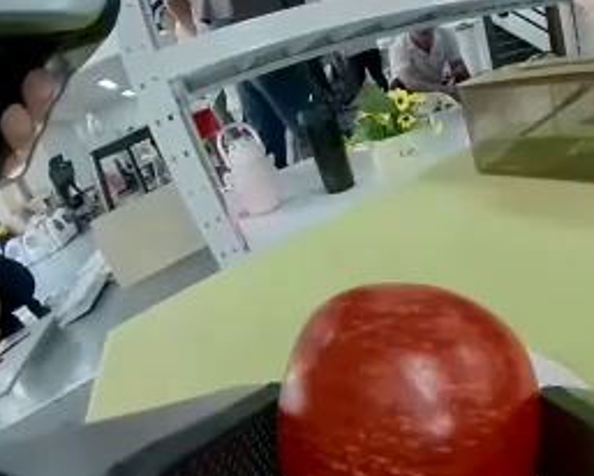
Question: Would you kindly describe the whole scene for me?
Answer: The camera looks across a pale yellow-green surface in a bright, busy indoor room, with a round red item close up at the bottom. Behind it is a white metal frame, with a pale pink kettle-like pitcher, a dark cylindrical container and some yellow flowers on a white surface. A few people are partly visible in the background, and there is a clear, brownish box at the upper right.

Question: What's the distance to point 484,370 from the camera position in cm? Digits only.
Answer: 6.9

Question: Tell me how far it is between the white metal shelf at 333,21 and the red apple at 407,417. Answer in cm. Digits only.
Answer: 64.8

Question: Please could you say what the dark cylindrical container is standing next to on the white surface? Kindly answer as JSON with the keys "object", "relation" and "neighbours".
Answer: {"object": "dark cylindrical container", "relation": "next to", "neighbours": ["pale pink pitcher", "potted yellow flowers"]}

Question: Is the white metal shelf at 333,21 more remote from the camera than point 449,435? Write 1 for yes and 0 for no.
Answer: 1

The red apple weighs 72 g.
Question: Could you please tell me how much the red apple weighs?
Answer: 72 g

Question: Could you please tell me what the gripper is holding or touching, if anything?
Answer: A red apple

